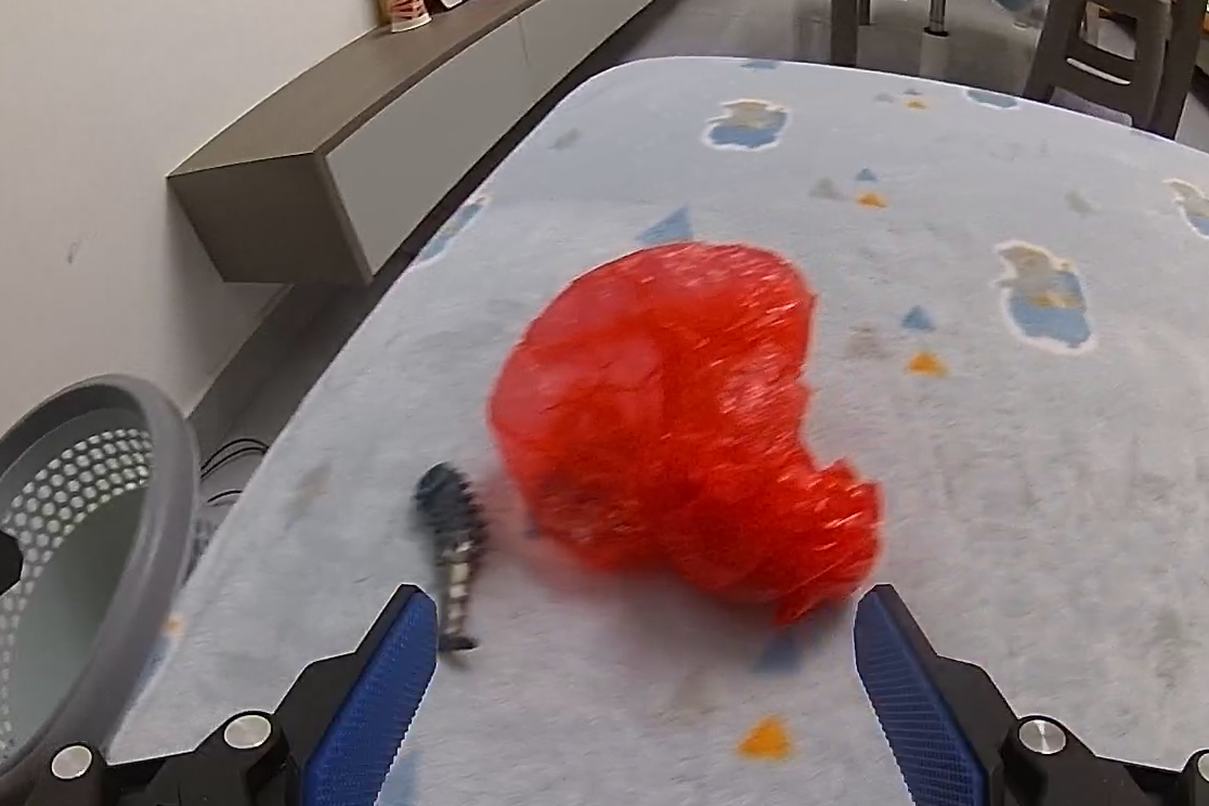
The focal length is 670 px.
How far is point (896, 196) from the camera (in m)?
0.36
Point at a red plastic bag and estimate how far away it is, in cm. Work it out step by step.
Location: (651, 402)
Edge pixels: (618, 260), (732, 599)
Apparent size = sqrt((732 - 618)^2 + (599 - 260)^2) = 358 px
True size: about 11.3 cm
Depth = focal length * true size / apparent size = 670 * 11.3 / 358 = 21.1 cm
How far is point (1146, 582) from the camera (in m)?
0.19
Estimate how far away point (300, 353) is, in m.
1.02
